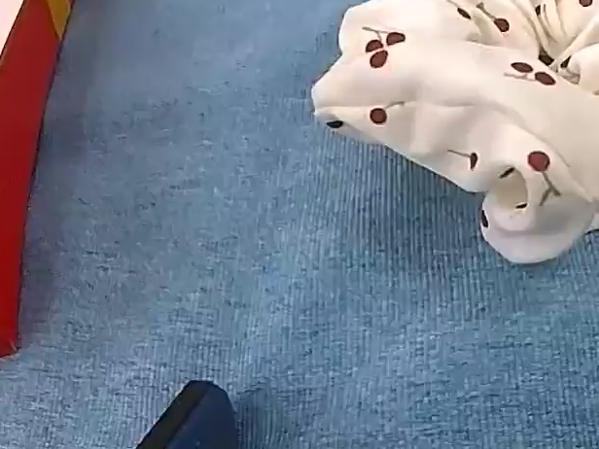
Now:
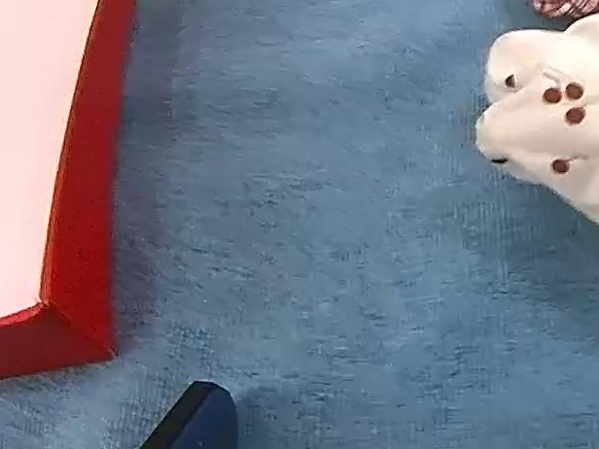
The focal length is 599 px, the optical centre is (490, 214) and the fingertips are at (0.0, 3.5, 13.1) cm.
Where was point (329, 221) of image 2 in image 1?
[202, 216]
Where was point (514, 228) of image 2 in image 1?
[374, 200]
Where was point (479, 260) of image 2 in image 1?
[338, 236]
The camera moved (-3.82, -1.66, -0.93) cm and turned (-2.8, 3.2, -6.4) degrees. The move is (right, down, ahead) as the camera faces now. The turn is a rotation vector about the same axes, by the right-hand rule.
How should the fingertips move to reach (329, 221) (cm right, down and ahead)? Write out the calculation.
In image 1: (202, 216)
Lens distortion: too large to triangulate
Depth ~ 13.9 cm
Right of the camera = (x - centre x) * depth / focal length = (329 - 490) * 13.9 / 599 = -3.7 cm
Down from the camera = (y - centre y) * depth / focal length = (221 - 214) * 13.9 / 599 = 0.2 cm
From the fingertips = (right, down, depth) - fingertips = (-3.7, 0.2, 13.9) - (0.0, 3.5, 13.1) = (-3.7, -3.3, 0.8) cm
Would the fingertips close on that exact spot? no
